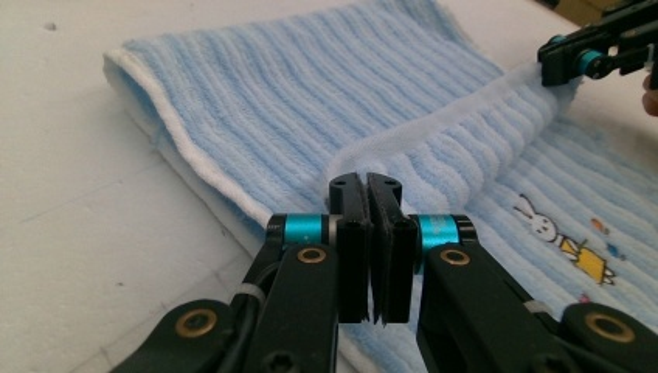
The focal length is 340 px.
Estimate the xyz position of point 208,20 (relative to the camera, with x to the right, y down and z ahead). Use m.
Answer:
(-0.082, -0.112, 0.227)

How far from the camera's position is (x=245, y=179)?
13.7cm

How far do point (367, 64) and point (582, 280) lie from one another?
175 millimetres

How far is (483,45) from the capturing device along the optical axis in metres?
0.326

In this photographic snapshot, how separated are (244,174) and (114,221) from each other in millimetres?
52

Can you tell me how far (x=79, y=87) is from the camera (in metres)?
0.163

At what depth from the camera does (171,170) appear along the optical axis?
148 millimetres

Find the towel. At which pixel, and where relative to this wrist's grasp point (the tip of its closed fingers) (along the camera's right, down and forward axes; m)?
(311,94), offset (-0.020, -0.061, 0.081)

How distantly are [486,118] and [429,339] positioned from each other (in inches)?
6.36

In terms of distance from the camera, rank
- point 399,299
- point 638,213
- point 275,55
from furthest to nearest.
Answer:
1. point 638,213
2. point 275,55
3. point 399,299

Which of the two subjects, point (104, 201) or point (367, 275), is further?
point (104, 201)

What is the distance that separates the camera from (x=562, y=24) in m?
0.438

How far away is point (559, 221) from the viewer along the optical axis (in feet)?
0.635

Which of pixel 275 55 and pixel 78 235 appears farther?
pixel 275 55

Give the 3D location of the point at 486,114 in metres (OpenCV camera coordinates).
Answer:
(0.094, -0.043, 0.201)

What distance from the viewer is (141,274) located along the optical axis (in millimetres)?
119

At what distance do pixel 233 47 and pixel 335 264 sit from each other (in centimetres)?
15.5

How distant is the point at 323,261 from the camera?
0.070m
